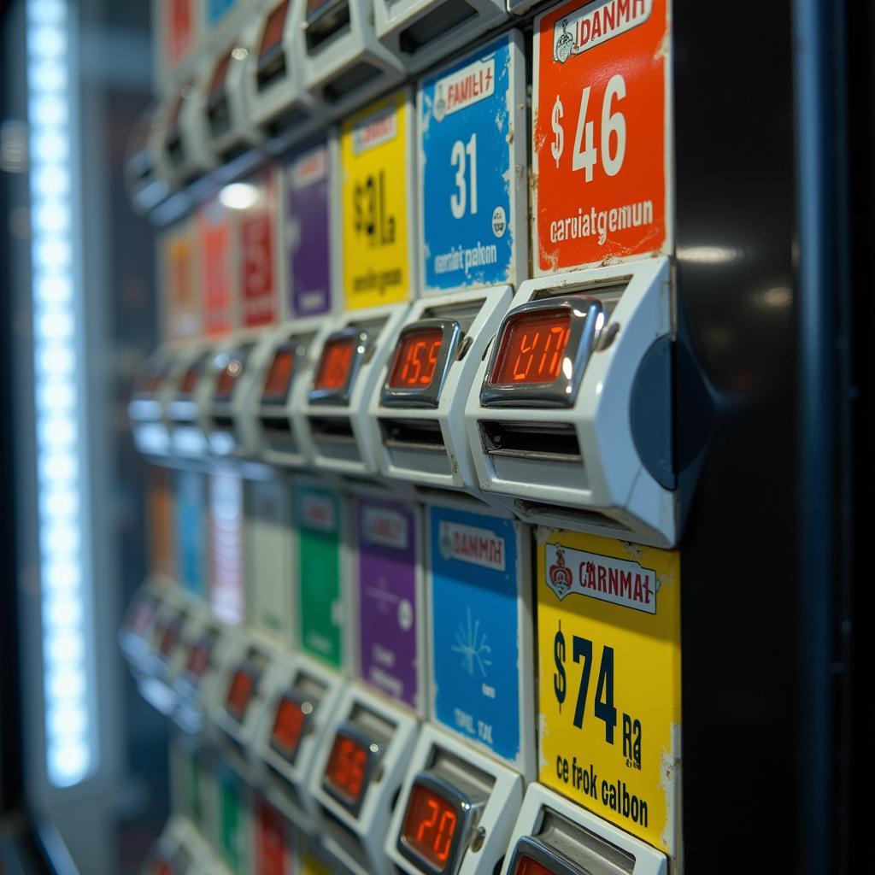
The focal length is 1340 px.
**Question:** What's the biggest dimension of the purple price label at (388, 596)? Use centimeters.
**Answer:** 6.3cm or so.

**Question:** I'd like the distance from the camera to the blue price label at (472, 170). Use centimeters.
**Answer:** About 37.2cm from the camera.

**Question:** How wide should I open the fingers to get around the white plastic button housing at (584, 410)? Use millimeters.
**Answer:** I'd say 47mm.

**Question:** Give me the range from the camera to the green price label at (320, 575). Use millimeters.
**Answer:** I'd estimate 475mm.

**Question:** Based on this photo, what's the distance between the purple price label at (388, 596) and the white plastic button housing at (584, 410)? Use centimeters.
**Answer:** It comes to 14.8cm.

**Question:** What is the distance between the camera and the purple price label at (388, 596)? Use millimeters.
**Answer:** About 428mm.

